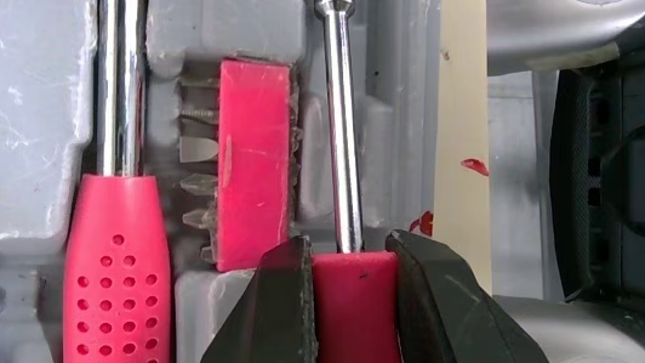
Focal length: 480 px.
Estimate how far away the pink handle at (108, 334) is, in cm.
9.1
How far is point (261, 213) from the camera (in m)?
0.104
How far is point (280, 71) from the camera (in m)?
0.105
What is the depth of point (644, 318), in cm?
26.2
